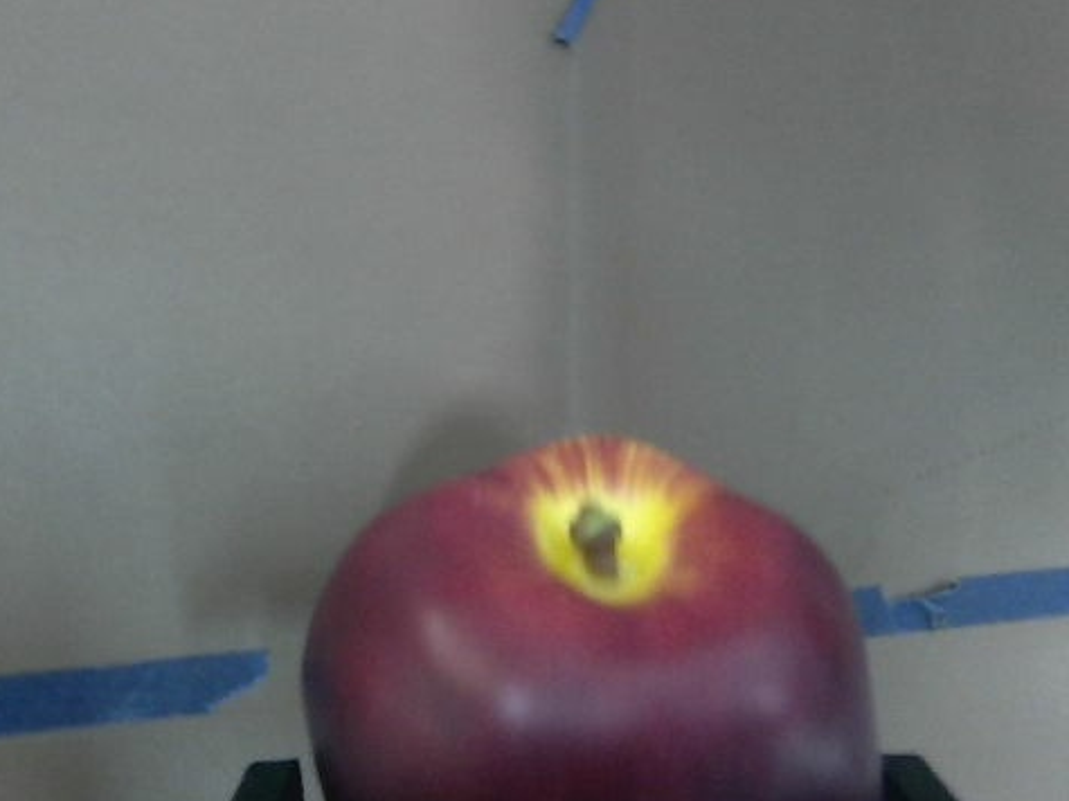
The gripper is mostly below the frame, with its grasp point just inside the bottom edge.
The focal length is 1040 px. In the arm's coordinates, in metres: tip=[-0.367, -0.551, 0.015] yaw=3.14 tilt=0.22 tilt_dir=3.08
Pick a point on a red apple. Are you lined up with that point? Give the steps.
Red apple: pixel (590, 714)
Where the gripper would land: (579, 790)
Gap right in the image: about -0.007 m
Gap up in the image: about 0.026 m
Image right, in the arm's axes = (cos(yaw), sin(yaw)) = (cos(3.14), sin(3.14)) = (-1.000, 0.002)
Image up, in the arm's axes = (-sin(yaw), cos(yaw)) = (-0.002, -1.000)
Move = gap right * image right + gap up * image up = -0.007 * (-1.000, 0.002) + 0.026 * (-0.002, -1.000) = (0.007, -0.026) m
Target = tip + move = (-0.367, -0.551) + (0.007, -0.026) = (-0.360, -0.577) m
Length of the move = sqrt(0.007^2 + (-0.026)^2) = 0.027 m
Lined up (within 0.02 m)? 0.027 >= 0.02, so no
